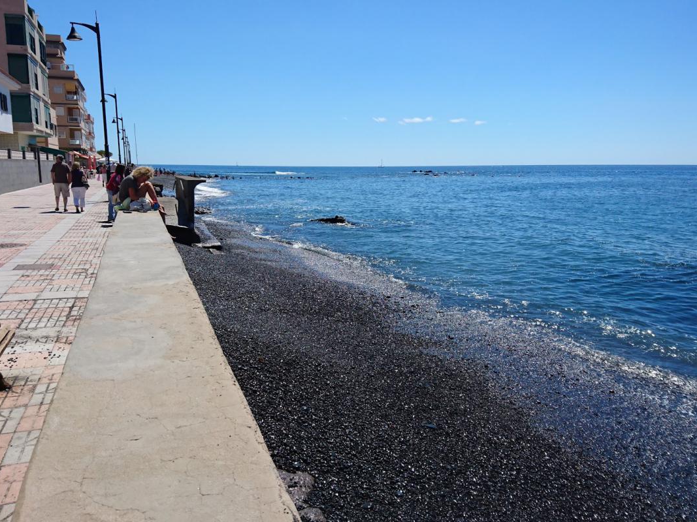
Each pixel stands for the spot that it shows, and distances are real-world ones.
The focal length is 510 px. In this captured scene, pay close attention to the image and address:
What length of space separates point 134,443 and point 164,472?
13.8 inches

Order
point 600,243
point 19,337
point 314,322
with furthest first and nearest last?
point 600,243 > point 314,322 > point 19,337

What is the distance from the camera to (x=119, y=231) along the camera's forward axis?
31.0 feet

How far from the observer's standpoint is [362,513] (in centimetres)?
390

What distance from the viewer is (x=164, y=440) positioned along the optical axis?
2735mm

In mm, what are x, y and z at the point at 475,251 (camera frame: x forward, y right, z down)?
(19617, 4821, -364)

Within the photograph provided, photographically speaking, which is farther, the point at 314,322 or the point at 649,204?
the point at 649,204

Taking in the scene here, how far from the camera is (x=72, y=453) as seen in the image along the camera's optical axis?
102 inches

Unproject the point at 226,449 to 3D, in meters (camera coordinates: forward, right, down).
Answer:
(2.65, -0.63, 0.98)

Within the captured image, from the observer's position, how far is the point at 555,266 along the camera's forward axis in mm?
16905

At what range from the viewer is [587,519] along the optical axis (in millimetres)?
4433

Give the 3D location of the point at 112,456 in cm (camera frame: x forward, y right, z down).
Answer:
(257, -120, 99)

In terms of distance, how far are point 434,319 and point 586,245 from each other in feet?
48.1

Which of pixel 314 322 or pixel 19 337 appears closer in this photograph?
pixel 19 337

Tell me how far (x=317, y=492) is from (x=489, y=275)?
1215 cm

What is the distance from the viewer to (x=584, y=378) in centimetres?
748

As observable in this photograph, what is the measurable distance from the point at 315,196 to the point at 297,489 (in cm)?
5429

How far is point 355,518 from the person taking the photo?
3844mm

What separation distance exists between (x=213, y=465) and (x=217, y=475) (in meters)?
0.08

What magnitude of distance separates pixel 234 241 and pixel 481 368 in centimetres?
1287

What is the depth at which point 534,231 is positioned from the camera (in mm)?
26731

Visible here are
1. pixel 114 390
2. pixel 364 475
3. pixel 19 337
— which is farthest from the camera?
pixel 19 337

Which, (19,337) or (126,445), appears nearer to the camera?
(126,445)
